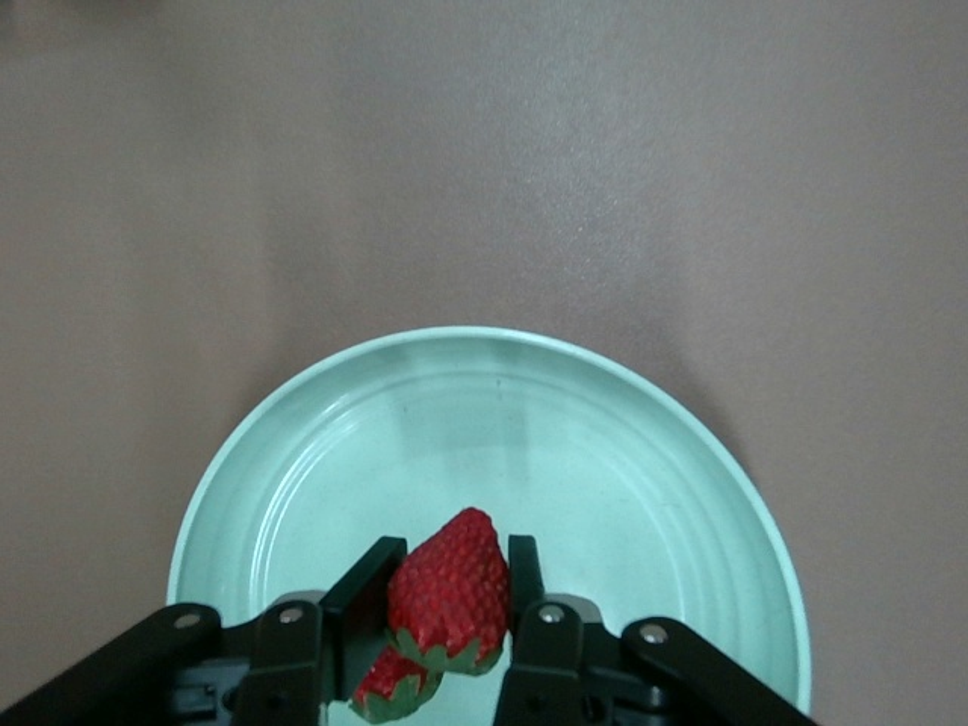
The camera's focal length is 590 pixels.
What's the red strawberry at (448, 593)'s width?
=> 2.7 centimetres
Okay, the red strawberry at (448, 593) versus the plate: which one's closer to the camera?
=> the red strawberry
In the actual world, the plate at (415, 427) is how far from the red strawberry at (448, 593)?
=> 7.9 centimetres
